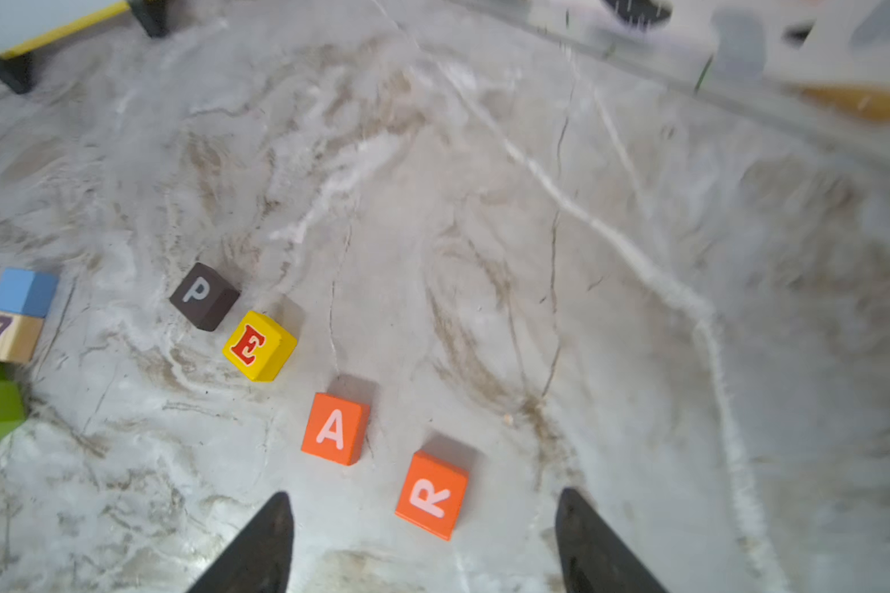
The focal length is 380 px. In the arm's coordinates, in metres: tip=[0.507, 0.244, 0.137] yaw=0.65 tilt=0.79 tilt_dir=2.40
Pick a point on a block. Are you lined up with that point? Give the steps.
Block: pixel (203, 297)
Spot straight below the gripper: (464, 464)
Gap right in the picture: about -0.158 m
Gap up in the picture: about 0.086 m
Picture right, in the arm's axes = (cos(yaw), sin(yaw)) = (cos(0.65), sin(0.65)) = (0.796, 0.605)
Picture up, in the arm's axes = (-sin(yaw), cos(yaw)) = (-0.605, 0.796)
Move = gap right * picture right + gap up * picture up = -0.158 * (0.796, 0.605) + 0.086 * (-0.605, 0.796) = (-0.178, -0.027) m
New position = tip + move = (0.507, 0.244) + (-0.178, -0.027) = (0.329, 0.217) m
Distance to move = sqrt((-0.178)^2 + (-0.027)^2) = 0.180 m
Lined up (within 0.02 m)? 0.180 >= 0.02, so no
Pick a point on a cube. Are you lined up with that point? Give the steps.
Cube: pixel (260, 345)
Spot straight below the gripper: (464, 464)
Gap right in the picture: about -0.113 m
Gap up in the picture: about 0.057 m
Picture right, in the arm's axes = (cos(yaw), sin(yaw)) = (cos(0.65), sin(0.65)) = (0.796, 0.605)
Picture up, in the arm's axes = (-sin(yaw), cos(yaw)) = (-0.605, 0.796)
Move = gap right * picture right + gap up * picture up = -0.113 * (0.796, 0.605) + 0.057 * (-0.605, 0.796) = (-0.124, -0.023) m
New position = tip + move = (0.507, 0.244) + (-0.124, -0.023) = (0.383, 0.221) m
Distance to move = sqrt((-0.124)^2 + (-0.023)^2) = 0.126 m
Lined up (within 0.02 m)? 0.126 >= 0.02, so no
